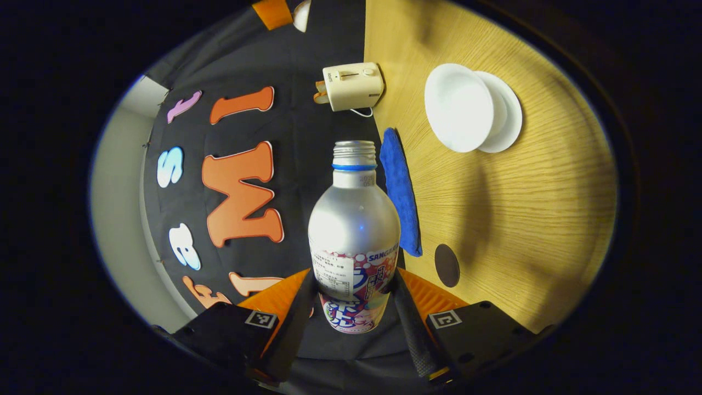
Find the cream toaster. Give the pixel, then the depth in inches.
=> (x=354, y=85), 13.4 inches
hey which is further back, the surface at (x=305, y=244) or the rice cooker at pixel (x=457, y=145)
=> I can't see the rice cooker here.
Which sits in front relative to the camera, the surface at (x=321, y=232) or the dark round coaster at pixel (x=447, y=265)?
=> the surface at (x=321, y=232)
Point to a blue cloth, then give the depth in inches.
=> (x=401, y=191), 16.3 inches
Camera-to-surface at (x=419, y=97) range?
=> about 9.1 inches
Which one is closer up, the surface at (x=313, y=273) or the surface at (x=278, y=261)?
=> the surface at (x=313, y=273)
